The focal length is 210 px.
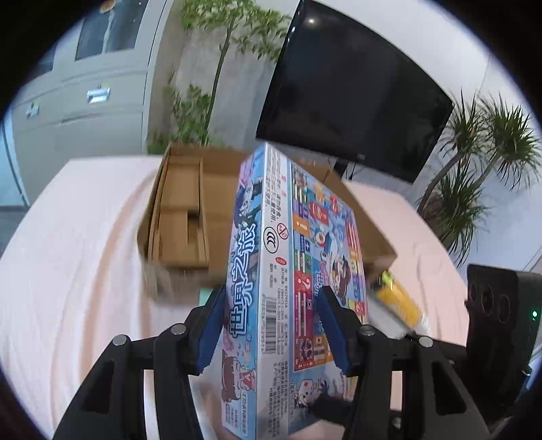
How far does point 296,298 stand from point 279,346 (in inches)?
1.20

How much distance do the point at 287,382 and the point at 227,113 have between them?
1.094 metres

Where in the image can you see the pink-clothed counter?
(78, 243)

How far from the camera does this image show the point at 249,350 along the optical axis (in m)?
0.089

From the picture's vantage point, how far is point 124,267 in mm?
288

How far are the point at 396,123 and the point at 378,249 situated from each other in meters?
0.816

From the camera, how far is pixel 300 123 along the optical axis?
0.781 m

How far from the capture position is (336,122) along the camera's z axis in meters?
0.790

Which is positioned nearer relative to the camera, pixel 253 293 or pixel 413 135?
pixel 253 293

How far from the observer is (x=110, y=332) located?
21.0 cm

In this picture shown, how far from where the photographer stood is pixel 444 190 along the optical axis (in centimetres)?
102.7

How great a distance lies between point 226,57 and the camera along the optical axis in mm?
698

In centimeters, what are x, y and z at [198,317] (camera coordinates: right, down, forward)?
(-3.3, 3.9, 8.5)

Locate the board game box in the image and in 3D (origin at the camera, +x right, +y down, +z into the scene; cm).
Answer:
[291,270], at (1.2, 2.3, 12.0)

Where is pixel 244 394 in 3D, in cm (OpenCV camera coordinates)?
(-1.3, 8.2, 8.1)

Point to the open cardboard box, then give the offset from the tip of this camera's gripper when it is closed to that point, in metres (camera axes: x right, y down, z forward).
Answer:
[183,216], offset (-0.137, -0.058, 0.178)

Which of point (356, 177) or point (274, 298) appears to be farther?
point (356, 177)

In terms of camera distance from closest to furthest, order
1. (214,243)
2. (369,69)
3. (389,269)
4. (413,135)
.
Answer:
(214,243) → (389,269) → (369,69) → (413,135)

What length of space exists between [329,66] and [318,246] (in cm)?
82.5

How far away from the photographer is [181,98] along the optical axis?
78.0 cm
